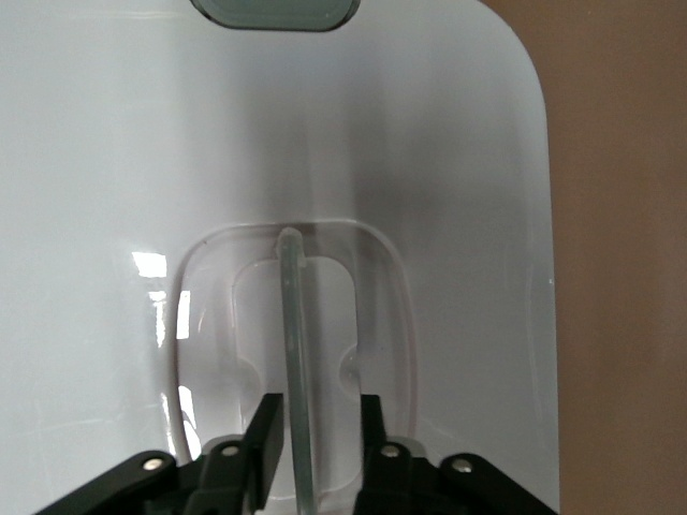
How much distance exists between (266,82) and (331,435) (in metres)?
0.153

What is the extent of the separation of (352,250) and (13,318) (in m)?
0.130

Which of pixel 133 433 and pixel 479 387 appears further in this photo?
pixel 479 387

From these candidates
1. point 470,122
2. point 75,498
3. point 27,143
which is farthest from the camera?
point 470,122

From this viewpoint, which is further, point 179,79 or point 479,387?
point 479,387

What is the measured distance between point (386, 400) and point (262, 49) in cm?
16.0

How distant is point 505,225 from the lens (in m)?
0.198

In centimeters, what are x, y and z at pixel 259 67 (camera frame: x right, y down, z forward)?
(-3.6, -8.1, 17.1)

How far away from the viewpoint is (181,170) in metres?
0.169

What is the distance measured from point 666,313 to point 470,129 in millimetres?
297

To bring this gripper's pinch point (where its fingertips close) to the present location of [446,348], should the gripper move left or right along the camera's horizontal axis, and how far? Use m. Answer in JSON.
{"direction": "right", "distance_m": 0.057}

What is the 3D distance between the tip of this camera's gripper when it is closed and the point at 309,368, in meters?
0.022

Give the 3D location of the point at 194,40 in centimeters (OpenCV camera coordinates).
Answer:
(-6.1, -9.0, 16.7)

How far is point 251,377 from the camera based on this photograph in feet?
0.562

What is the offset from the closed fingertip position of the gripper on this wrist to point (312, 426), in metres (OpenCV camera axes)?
(-0.004, 0.009, 0.014)

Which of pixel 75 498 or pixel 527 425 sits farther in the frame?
pixel 527 425

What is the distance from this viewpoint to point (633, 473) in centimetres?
36.1

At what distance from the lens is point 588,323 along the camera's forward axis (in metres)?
0.346

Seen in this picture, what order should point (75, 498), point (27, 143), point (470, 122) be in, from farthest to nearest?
point (470, 122) > point (27, 143) > point (75, 498)

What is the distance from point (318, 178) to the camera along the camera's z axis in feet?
0.590

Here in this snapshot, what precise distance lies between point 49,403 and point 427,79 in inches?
7.88

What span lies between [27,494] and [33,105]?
141mm

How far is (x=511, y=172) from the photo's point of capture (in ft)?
0.643

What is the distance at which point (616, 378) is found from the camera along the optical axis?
353mm

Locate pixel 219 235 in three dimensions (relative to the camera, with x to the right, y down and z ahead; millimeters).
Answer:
(-53, -11, 172)

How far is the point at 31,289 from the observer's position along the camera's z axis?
151 mm

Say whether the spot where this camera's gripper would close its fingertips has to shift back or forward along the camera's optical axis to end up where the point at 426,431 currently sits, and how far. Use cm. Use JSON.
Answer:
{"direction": "forward", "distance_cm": 3.0}
